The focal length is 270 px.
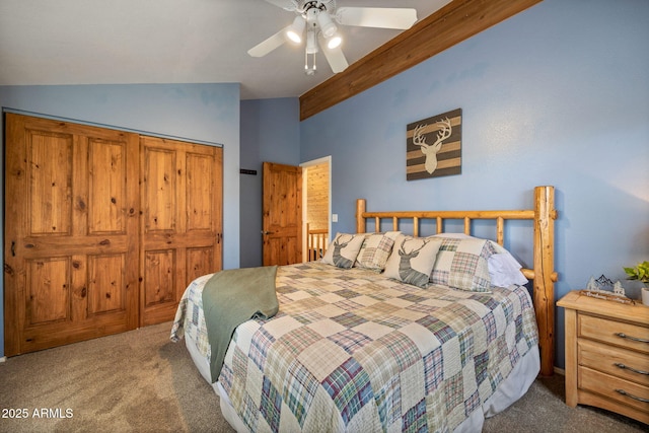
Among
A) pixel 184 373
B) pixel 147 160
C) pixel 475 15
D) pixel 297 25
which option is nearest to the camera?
pixel 297 25

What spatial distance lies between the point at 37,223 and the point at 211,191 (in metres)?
1.51

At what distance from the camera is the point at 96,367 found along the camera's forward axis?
2.10m

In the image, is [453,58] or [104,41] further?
[453,58]

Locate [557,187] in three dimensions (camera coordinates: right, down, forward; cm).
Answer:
(174, -22, 201)

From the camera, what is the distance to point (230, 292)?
67.6 inches

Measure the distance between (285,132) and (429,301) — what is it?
3.65 meters

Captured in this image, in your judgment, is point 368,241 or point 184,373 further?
point 368,241

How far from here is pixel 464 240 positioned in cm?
210

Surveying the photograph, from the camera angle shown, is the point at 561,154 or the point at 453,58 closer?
the point at 561,154

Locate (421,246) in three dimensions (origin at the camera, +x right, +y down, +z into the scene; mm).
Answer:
(780, 245, 2168)

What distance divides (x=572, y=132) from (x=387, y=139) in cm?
164

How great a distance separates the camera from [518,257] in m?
2.21

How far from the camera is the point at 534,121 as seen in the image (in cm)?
210

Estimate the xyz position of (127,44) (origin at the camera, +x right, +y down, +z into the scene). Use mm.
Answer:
(-1573, -1375, 2146)

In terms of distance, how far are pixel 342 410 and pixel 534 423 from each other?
1.44 meters

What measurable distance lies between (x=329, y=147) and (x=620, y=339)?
11.3ft

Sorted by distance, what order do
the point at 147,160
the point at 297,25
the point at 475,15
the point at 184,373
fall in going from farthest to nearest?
the point at 147,160 → the point at 475,15 → the point at 184,373 → the point at 297,25

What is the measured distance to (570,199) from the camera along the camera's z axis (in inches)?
76.7

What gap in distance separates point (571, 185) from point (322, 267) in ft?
6.81

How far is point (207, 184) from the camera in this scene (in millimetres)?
3242

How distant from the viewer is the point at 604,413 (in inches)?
63.1

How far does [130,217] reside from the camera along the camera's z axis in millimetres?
2764
